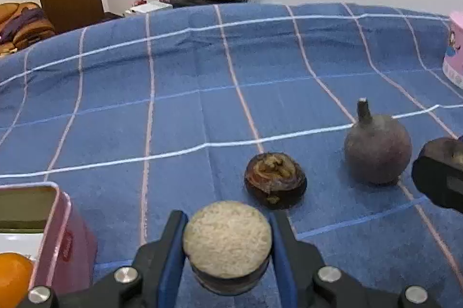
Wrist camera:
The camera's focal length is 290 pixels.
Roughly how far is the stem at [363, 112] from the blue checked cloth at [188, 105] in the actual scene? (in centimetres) 16.5
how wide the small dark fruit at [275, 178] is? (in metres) 0.040
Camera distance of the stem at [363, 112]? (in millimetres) 174
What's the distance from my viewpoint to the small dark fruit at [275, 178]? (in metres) 0.176
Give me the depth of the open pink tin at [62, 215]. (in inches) 5.2
